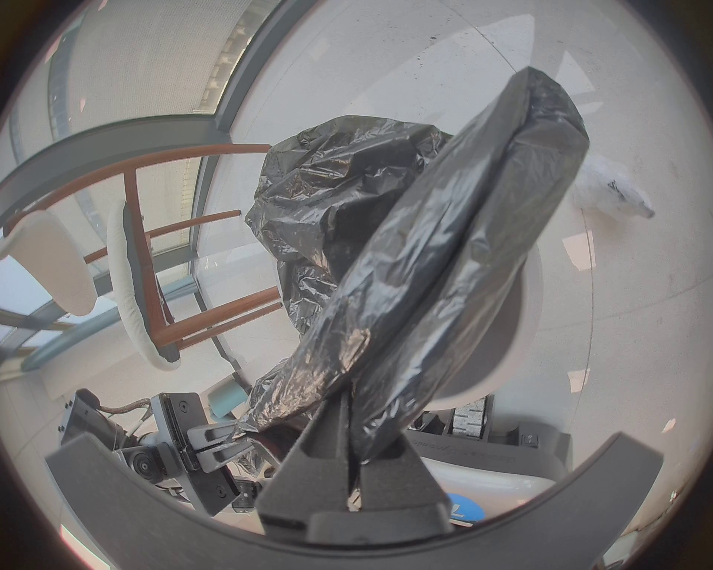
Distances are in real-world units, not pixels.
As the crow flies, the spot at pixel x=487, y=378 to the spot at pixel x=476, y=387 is 12 mm.
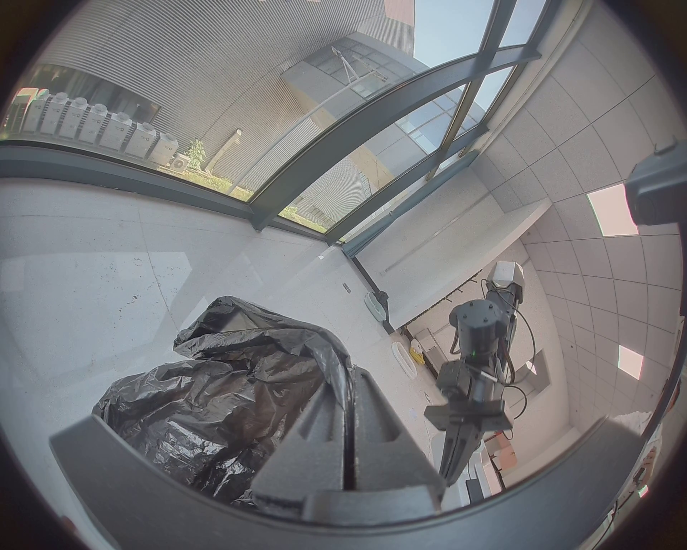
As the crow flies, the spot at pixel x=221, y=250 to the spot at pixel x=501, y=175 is 3641 mm.
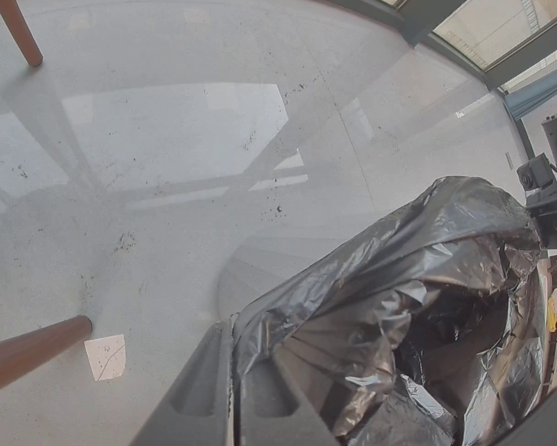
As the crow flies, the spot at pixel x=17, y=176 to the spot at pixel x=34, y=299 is 169 mm.
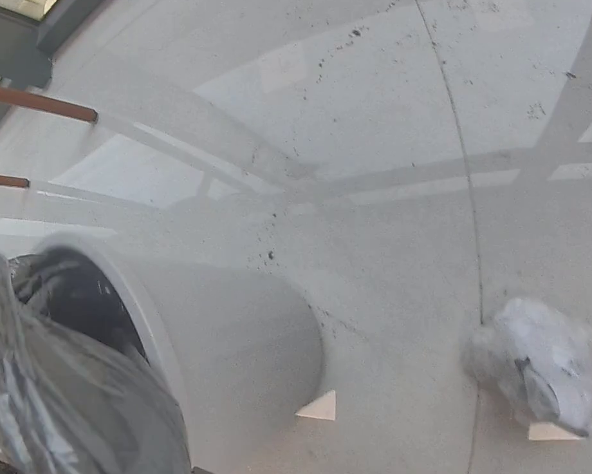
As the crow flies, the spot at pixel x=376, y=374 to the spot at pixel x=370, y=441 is 72 mm.
